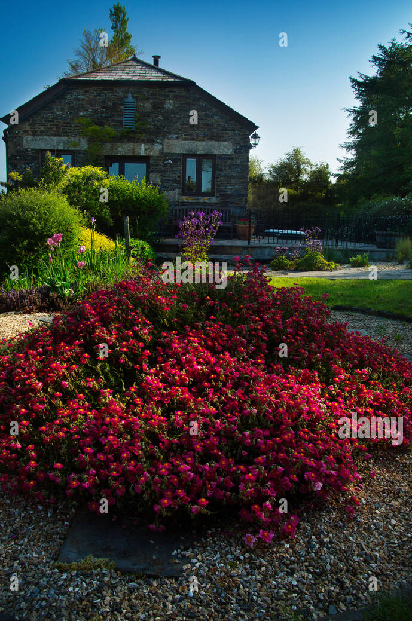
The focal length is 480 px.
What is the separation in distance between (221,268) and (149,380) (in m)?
2.46

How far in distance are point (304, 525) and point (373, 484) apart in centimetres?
71

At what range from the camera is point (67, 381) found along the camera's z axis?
11.8ft

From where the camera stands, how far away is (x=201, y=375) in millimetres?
3649

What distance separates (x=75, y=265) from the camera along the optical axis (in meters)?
8.37

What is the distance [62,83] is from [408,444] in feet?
61.5

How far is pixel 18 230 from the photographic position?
8845 mm

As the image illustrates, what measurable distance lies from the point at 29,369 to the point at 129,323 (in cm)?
96

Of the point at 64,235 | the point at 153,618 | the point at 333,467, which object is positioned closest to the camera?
the point at 153,618

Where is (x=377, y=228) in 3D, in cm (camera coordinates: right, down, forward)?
(692, -334, 1931)

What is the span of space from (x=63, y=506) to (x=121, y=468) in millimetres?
516

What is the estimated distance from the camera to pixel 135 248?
11.2m

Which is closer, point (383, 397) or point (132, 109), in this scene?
point (383, 397)

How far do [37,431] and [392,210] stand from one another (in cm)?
2397

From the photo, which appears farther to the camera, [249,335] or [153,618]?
[249,335]

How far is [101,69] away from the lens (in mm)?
19251

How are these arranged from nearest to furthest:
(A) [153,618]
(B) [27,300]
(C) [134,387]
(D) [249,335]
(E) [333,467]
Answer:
(A) [153,618] → (E) [333,467] → (C) [134,387] → (D) [249,335] → (B) [27,300]

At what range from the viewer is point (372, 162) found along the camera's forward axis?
3295 cm

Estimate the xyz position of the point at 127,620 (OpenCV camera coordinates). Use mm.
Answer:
(-358, 1401, 2170)

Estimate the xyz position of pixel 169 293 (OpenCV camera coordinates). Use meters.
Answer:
(-0.36, -0.16, 4.63)

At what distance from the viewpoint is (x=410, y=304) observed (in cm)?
794

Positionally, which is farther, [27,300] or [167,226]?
[167,226]

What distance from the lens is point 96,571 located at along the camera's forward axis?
243 cm
